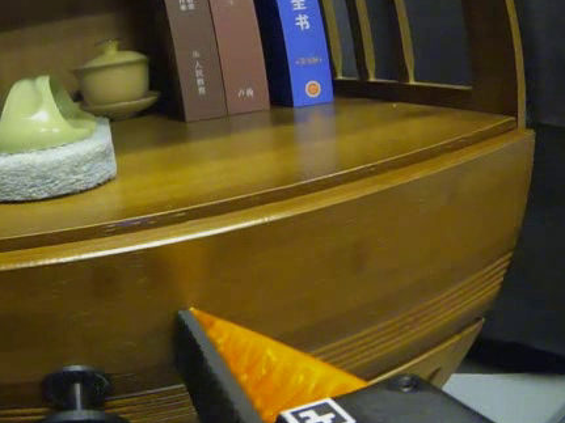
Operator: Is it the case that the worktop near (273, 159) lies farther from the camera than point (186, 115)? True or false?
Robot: false
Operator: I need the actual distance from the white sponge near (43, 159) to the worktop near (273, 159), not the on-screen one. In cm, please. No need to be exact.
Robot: 11
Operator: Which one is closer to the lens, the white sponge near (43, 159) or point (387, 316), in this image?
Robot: white sponge near (43, 159)
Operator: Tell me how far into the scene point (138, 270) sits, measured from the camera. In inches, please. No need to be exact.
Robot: 5
